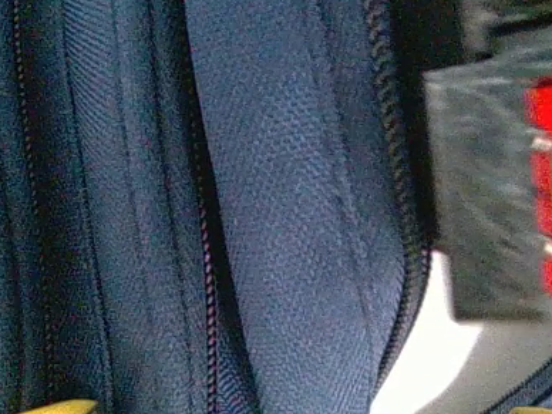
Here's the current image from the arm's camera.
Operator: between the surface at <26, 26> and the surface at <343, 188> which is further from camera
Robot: surface at <26, 26>
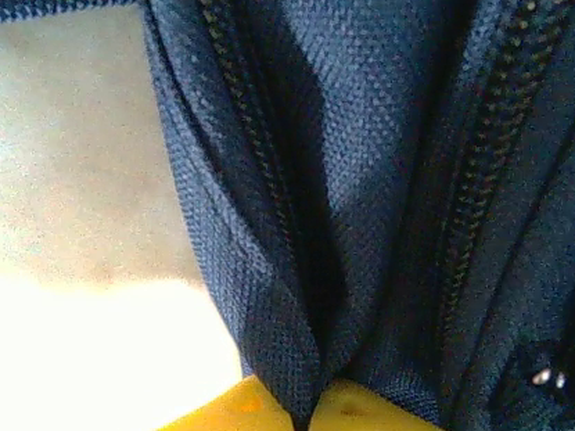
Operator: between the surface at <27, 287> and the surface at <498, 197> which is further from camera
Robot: surface at <27, 287>
